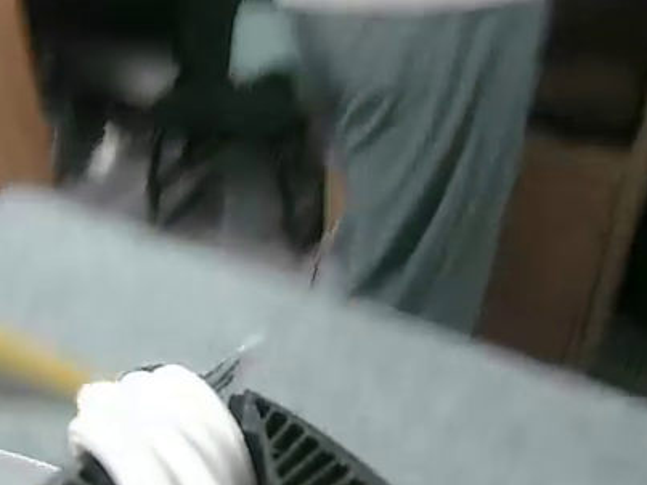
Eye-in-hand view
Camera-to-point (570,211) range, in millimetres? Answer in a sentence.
I'd say 1180mm.
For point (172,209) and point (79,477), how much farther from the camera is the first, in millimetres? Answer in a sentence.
It's 1828mm farther away.
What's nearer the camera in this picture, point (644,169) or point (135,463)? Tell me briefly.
Point (135,463), by the look of it.
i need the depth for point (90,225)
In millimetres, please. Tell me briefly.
Close to 722mm.
